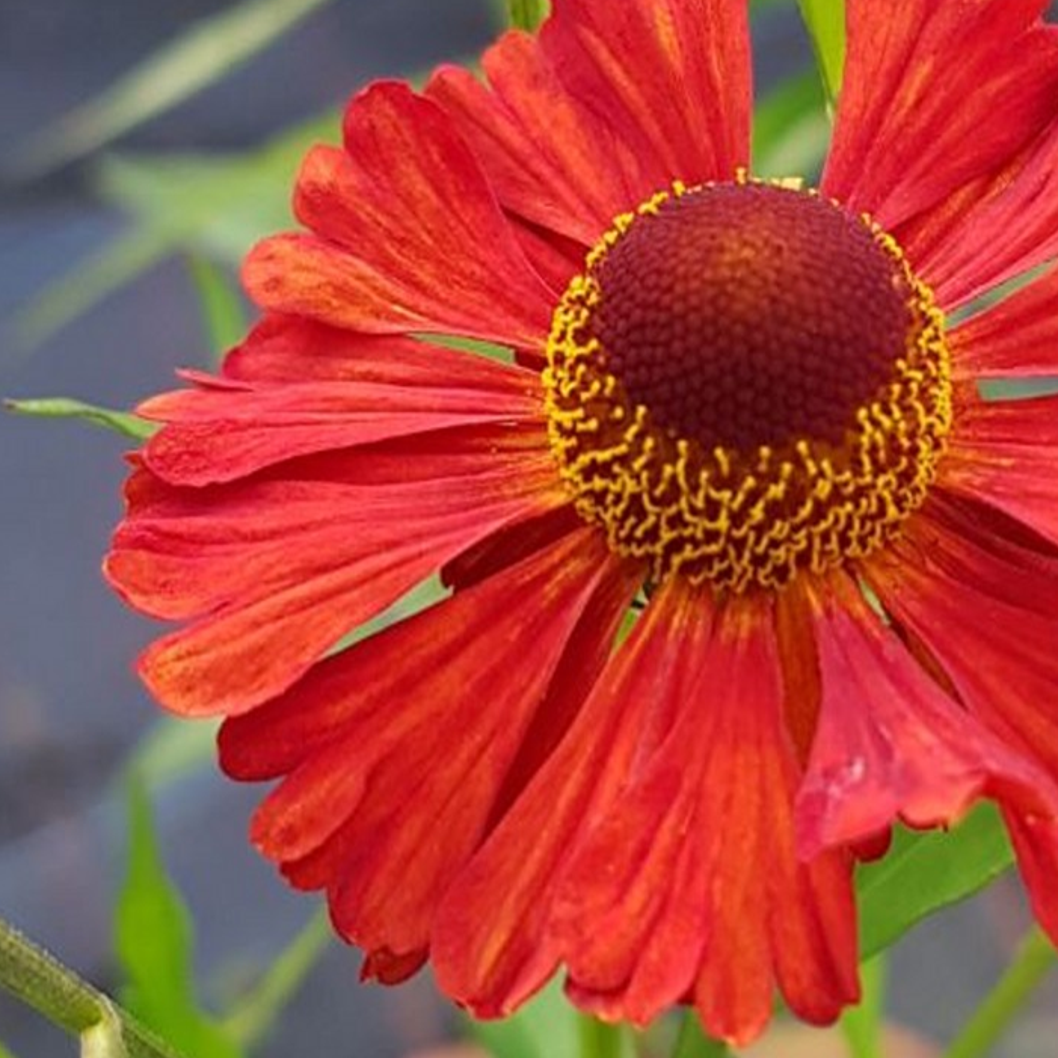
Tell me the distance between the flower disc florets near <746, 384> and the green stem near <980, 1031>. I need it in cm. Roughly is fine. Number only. 7
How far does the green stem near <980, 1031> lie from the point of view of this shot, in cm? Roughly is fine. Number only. 19
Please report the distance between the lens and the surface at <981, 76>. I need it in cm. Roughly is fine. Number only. 14
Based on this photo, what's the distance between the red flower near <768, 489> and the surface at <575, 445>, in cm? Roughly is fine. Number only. 1
